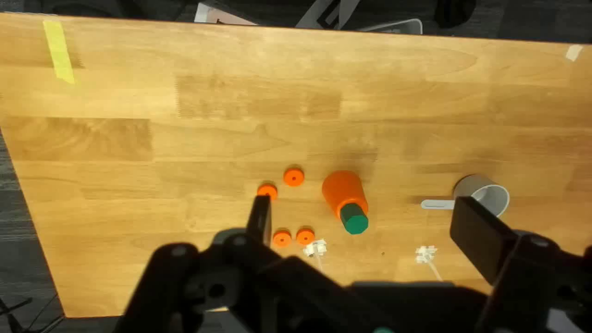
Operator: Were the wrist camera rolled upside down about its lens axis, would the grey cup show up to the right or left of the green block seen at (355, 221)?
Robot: left
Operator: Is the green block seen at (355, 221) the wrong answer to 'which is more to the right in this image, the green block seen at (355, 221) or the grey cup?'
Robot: yes
